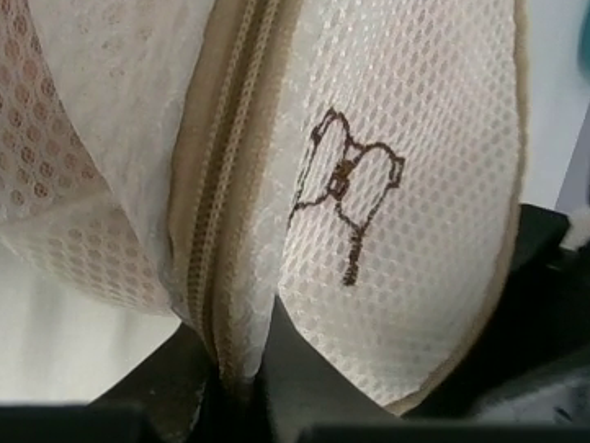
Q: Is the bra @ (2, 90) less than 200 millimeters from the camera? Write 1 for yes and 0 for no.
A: 1
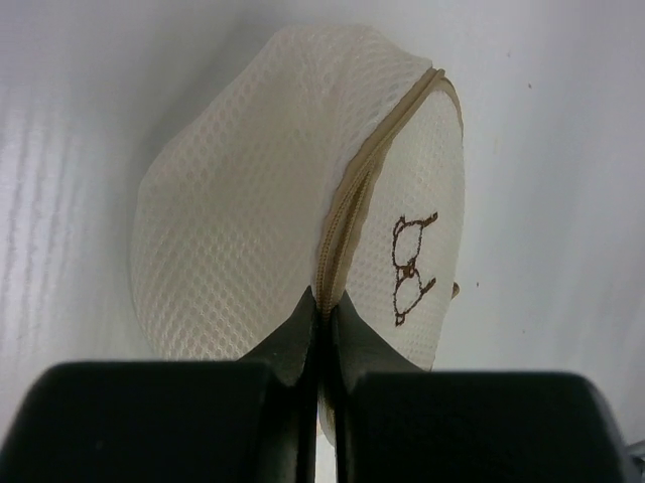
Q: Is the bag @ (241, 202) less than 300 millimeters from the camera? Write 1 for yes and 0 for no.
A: 1
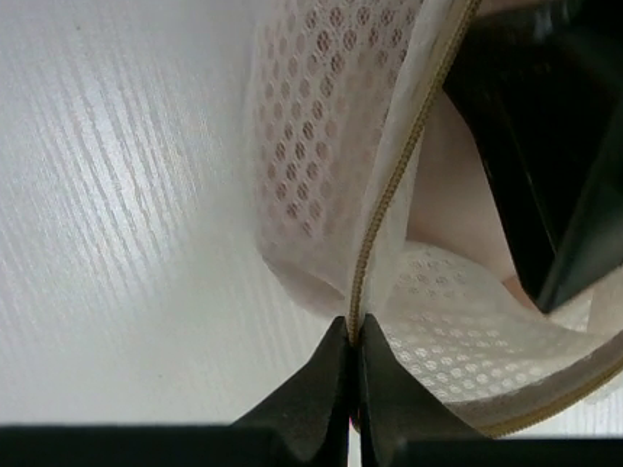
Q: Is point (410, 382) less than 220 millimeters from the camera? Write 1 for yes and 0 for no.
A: 1
